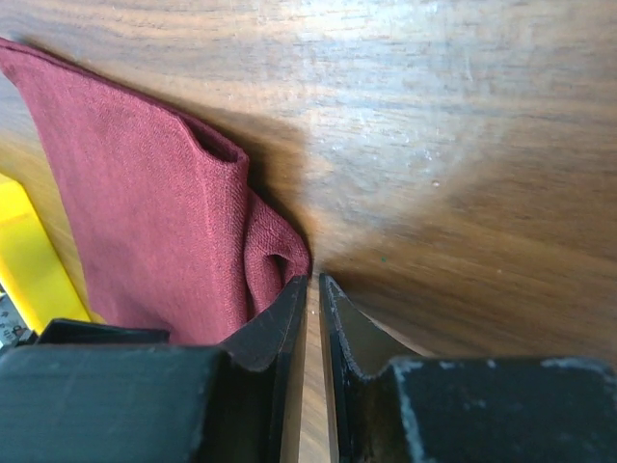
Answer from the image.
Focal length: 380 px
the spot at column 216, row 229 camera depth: 15.7cm
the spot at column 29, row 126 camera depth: 31.5cm
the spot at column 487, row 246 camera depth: 10.2cm
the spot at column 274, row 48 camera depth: 11.7cm
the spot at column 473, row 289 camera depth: 11.1cm
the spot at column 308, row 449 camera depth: 24.0cm
